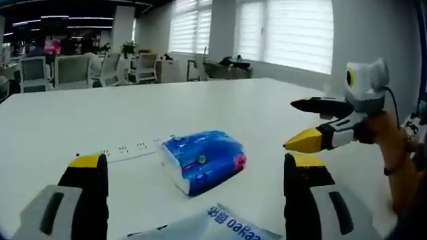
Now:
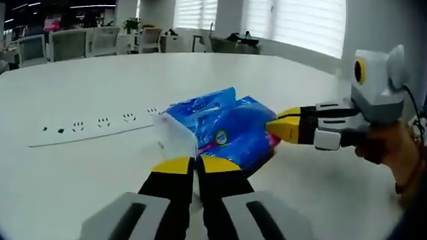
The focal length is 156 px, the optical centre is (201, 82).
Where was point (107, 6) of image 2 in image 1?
[104, 27]
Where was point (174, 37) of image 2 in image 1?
[170, 61]
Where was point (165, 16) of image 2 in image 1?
[160, 40]
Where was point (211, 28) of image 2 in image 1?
[205, 52]
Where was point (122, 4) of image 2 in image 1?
[118, 27]
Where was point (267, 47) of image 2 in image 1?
[259, 68]
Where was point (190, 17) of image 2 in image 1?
[184, 41]
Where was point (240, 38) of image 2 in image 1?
[232, 62]
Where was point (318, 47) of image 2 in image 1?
[308, 65]
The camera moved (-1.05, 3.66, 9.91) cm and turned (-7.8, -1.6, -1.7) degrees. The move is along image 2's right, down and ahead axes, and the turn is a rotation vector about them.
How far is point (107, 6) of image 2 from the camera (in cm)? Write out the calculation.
In image 1: (104, 27)
Lens distortion: too large to triangulate
Depth by eye ≈ 458.2 cm
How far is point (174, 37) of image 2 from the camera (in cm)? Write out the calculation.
In image 1: (170, 61)
Lens distortion: small
Without the rotation = (170, 61) rotated by (7.8, 1.6, 1.7) degrees = (175, 38)
Shift in x = 175 - 174 = 1 px, too small to triangulate
Depth by eye ≈ 328.1 cm
